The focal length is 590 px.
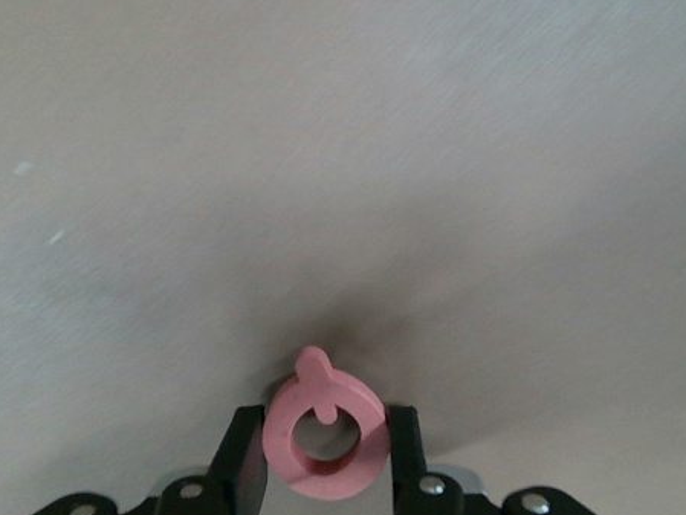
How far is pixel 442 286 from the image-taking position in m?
0.160

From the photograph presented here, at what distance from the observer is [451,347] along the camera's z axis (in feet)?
0.535

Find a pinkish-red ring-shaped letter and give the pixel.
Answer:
[323,431]

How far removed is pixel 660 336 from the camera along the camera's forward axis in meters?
0.159

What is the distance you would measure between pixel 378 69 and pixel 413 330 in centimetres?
7.1

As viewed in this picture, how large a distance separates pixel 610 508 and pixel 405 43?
0.141m

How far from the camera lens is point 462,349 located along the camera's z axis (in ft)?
0.535

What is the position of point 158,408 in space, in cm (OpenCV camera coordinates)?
(-5.2, 4.2, 17.1)

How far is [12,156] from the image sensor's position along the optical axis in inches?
6.35

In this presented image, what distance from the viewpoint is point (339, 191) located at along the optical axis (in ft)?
0.518

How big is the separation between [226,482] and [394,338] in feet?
0.193

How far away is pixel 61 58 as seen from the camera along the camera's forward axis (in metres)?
0.156

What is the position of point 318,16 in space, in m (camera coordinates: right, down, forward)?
(-0.006, -0.063, 0.151)

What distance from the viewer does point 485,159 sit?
6.07 inches

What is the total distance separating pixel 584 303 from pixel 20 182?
0.157 m
